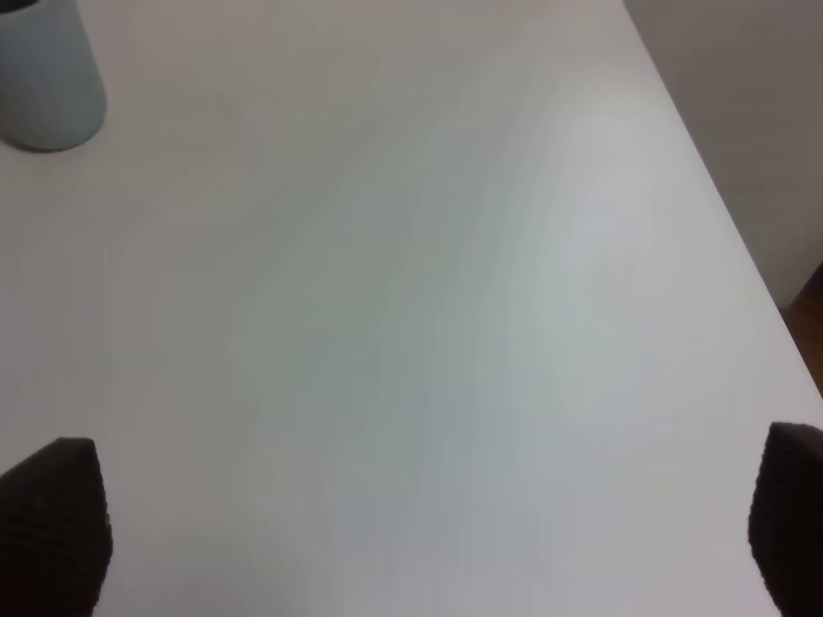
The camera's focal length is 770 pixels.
How far forward, along the gripper's axis, is the teal cup @ (45,72) from the tips of the jaws, in centimeters? A rough figure will do.
=> 31 centimetres
What left/right and up/down correction puts the teal cup @ (45,72) dead ahead of the jaws, in centimeters? A rough figure will do.
=> Left 18 centimetres, up 4 centimetres
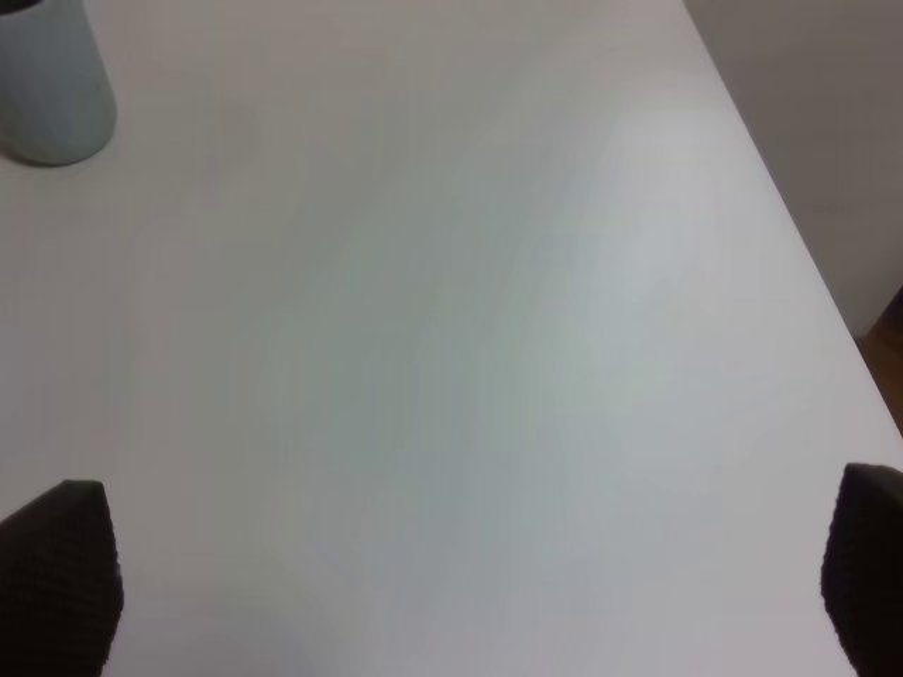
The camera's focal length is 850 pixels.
How far forward, along the gripper's axis, is the teal cup @ (50,86) from the tips of the jaws, in centimeters? A rough figure will do.
=> 31 centimetres
What left/right and up/down correction puts the teal cup @ (50,86) dead ahead of the jaws, in centimeters? A rough figure will do.
=> Left 19 centimetres, up 3 centimetres
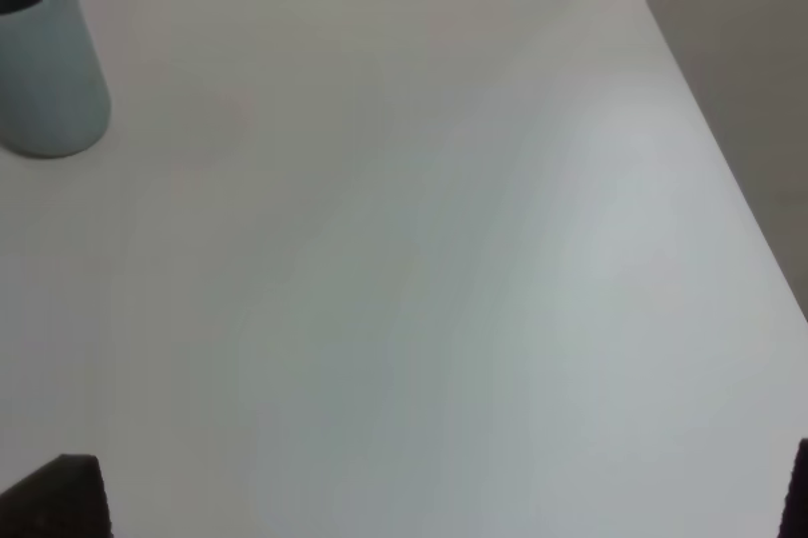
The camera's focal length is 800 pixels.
How far forward, along the gripper's axis, is the cup @ (47,80) from the tips of the jaws, in centimeters? A rough figure will do.
=> 31 centimetres
What left/right and up/down correction puts the cup @ (47,80) dead ahead of the jaws, in centimeters? A rough figure will do.
=> Left 19 centimetres, up 3 centimetres
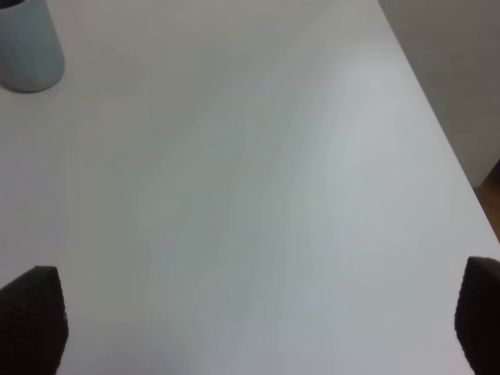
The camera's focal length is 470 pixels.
How far forward, along the gripper's axis, is the teal cup @ (27,47) from the tips of the jaws, in centimeters? A rough figure will do.
=> 31 centimetres
What left/right and up/down correction puts the teal cup @ (27,47) dead ahead of the jaws, in centimeters? A rough figure will do.
=> Left 19 centimetres, up 3 centimetres
